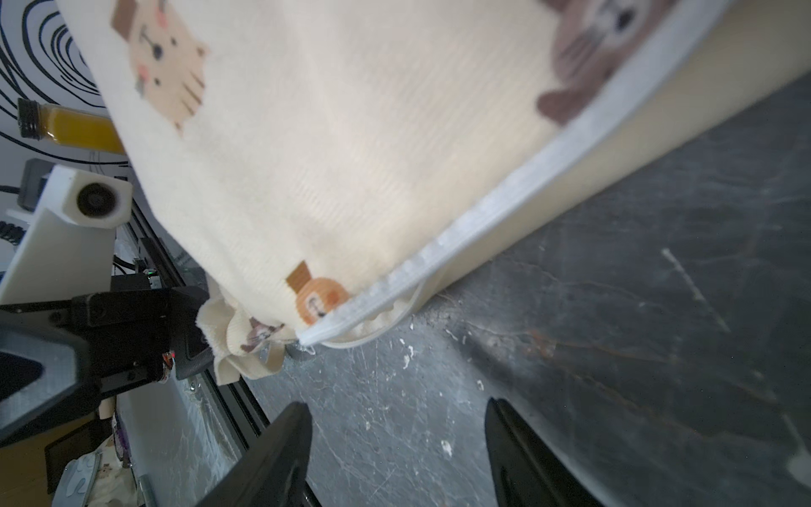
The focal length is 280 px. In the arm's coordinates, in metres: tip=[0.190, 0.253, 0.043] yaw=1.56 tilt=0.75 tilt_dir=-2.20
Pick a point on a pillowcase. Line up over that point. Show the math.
Pillowcase: pixel (328, 154)
Spot straight below the gripper: (452, 373)
Offset right in the picture ≈ -0.010 m
Offset up in the picture ≈ 0.077 m
Picture right, in the arm's axes = (cos(yaw), sin(yaw)) = (cos(1.56), sin(1.56)) = (0.011, 1.000)
Picture up, in the arm's axes = (-sin(yaw), cos(yaw)) = (-1.000, 0.011)
Move = offset right * picture right + offset up * picture up = -0.010 * (0.011, 1.000) + 0.077 * (-1.000, 0.011) = (-0.077, -0.009) m
Goal = tip + move = (0.190, 0.253) + (-0.077, -0.009) = (0.113, 0.244) m
Length of the move = sqrt((-0.077)^2 + (-0.009)^2) = 0.078 m
Lined up before the move (within 0.02 m)? 0.078 >= 0.02, so no
